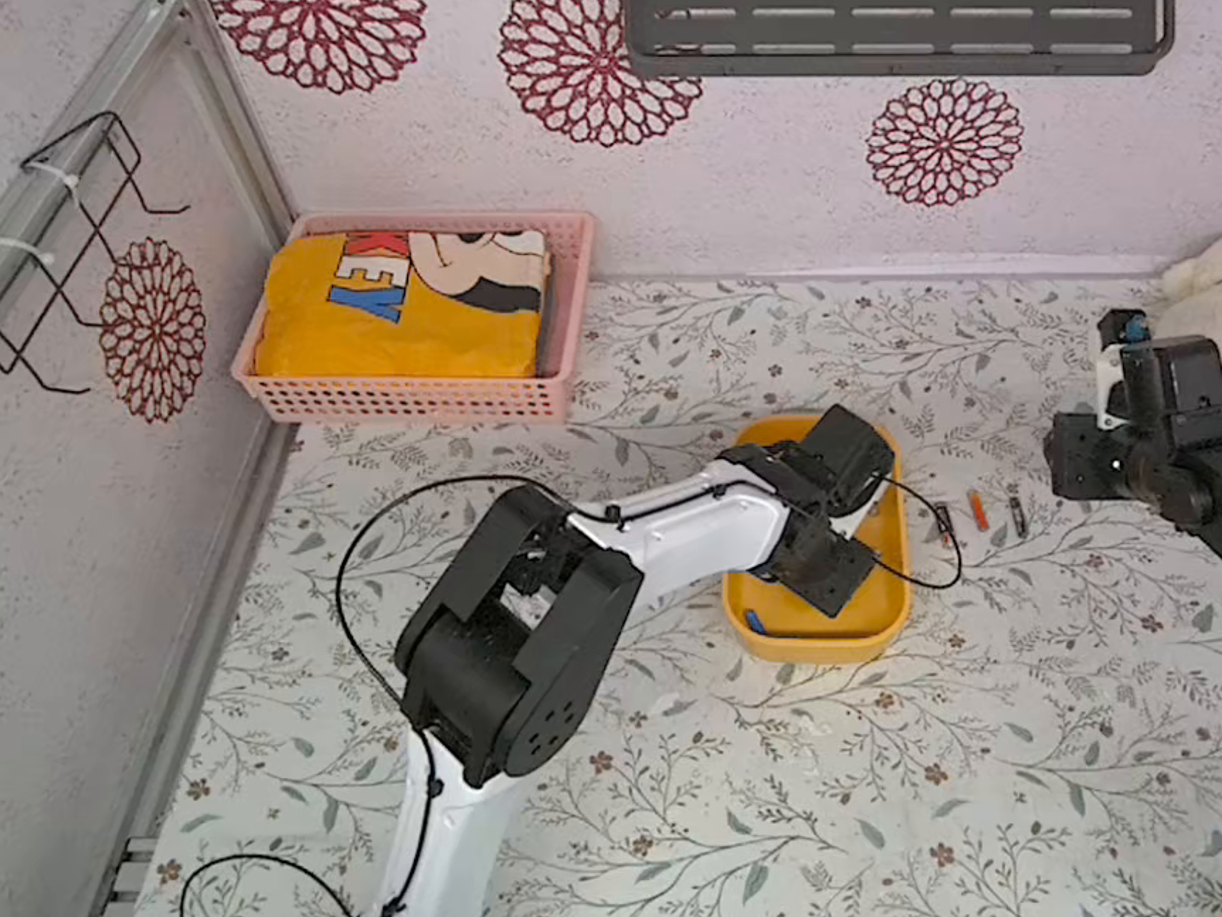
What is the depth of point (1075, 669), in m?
0.939
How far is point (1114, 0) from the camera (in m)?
0.945
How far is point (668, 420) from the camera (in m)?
1.121
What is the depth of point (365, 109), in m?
1.106
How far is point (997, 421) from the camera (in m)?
1.116
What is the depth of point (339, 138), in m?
1.127
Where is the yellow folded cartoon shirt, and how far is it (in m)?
(469, 302), 1.124 m
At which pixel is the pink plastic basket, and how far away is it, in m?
(359, 315), 1.097 m
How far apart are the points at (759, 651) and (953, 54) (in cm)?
56.7
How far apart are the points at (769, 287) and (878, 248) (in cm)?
14.0
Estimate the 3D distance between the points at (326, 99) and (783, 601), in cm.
69.3
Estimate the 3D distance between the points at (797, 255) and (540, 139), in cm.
32.7
